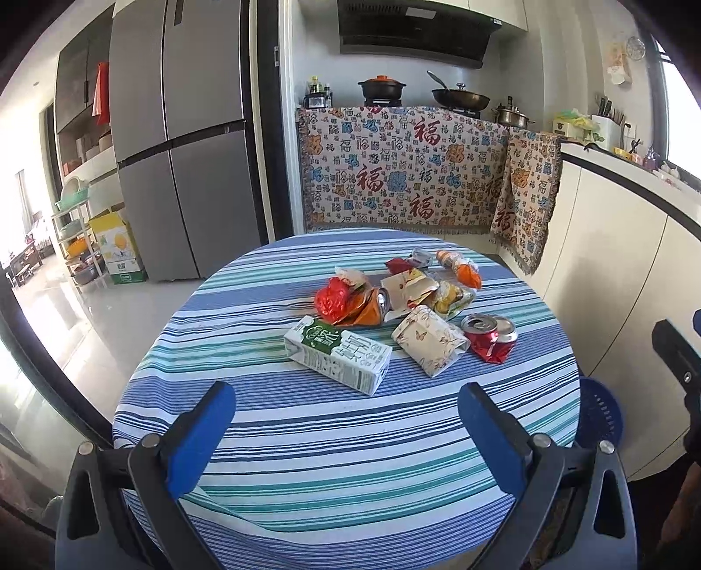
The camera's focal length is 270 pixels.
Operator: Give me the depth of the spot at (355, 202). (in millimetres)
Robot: 1155 millimetres
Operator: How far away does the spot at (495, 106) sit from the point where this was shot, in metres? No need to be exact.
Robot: 1.20 metres
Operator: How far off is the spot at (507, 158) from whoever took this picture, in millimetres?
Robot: 962 millimetres
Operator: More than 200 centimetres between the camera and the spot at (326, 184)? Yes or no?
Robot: No
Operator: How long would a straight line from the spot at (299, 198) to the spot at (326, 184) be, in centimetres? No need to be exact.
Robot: 13 centimetres
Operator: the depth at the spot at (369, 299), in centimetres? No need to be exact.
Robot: 37 centimetres
